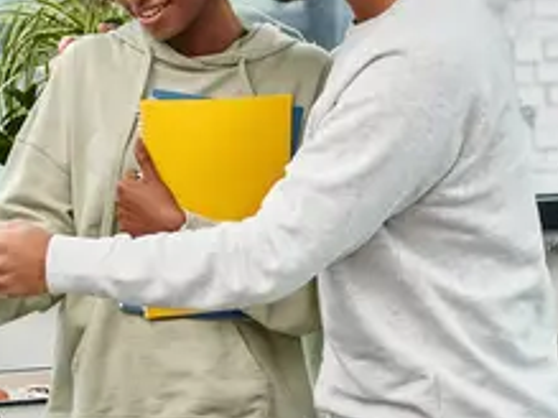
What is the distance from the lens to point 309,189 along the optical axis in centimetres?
232

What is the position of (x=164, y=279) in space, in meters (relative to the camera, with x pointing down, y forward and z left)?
(0.07, 2.38, 0.12)

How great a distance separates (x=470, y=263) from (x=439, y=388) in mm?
137

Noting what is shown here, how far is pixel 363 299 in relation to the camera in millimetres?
2395

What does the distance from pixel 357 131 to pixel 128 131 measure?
404 millimetres

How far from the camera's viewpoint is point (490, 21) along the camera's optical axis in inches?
95.9

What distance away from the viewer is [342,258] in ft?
7.94

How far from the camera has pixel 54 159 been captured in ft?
8.70

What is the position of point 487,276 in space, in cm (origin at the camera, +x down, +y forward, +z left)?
(7, 239, -22)

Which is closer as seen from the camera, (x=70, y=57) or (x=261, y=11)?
(x=70, y=57)

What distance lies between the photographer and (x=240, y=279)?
2.37 metres

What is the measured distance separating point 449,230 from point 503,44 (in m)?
0.22

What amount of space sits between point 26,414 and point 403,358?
3.71ft

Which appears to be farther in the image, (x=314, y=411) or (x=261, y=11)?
(x=261, y=11)

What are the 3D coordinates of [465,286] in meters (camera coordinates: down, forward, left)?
(0.08, 2.37, -0.20)

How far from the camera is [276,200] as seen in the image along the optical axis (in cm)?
236

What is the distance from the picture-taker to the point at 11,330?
393 centimetres

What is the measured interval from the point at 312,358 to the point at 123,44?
0.44 metres

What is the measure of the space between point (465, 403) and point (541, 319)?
157mm

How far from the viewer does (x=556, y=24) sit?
180 inches
